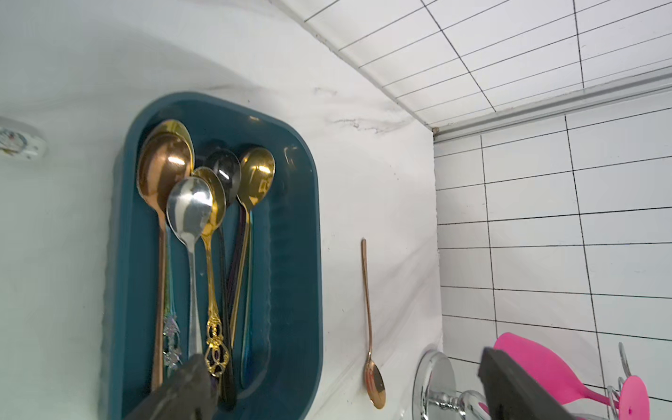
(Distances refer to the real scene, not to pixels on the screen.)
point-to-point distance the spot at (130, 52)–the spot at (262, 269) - 0.208 m
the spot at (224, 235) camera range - 0.293 m
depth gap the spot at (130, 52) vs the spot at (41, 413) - 0.044 m
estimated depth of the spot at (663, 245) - 0.511 m
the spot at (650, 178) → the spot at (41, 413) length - 0.797 m
